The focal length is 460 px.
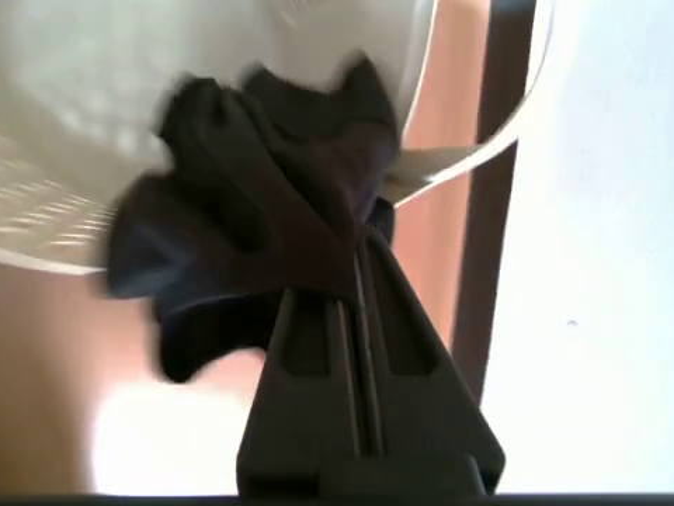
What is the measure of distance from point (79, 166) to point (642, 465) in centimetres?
66.0

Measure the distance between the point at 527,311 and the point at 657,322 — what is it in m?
0.162

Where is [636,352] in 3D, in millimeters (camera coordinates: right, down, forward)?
(282, 93, 446)

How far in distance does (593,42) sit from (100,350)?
2.192 ft

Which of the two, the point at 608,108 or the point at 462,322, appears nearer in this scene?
the point at 608,108

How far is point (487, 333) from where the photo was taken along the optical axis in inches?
25.31

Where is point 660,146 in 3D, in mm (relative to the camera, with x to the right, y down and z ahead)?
(292, -96, 430)

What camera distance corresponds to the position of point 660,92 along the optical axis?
430mm

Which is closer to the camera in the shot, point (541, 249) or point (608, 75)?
point (608, 75)

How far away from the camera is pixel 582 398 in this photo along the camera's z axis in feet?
1.650

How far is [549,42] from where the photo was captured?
549mm

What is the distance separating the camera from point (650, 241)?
437mm

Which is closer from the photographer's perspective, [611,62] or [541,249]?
[611,62]

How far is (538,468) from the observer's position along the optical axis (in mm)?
558

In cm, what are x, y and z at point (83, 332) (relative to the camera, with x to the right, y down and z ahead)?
(-31.7, 10.0, 55.2)

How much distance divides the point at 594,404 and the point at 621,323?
0.091m

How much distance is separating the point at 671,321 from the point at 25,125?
26.85 inches

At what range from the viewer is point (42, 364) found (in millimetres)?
543

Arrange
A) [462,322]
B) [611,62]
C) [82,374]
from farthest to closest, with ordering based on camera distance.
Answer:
[462,322] > [82,374] > [611,62]

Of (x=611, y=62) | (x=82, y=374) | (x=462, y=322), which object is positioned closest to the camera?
(x=611, y=62)

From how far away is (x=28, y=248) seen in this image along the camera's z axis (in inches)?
10.21

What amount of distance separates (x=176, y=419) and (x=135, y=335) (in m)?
0.130

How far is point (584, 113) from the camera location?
507 millimetres
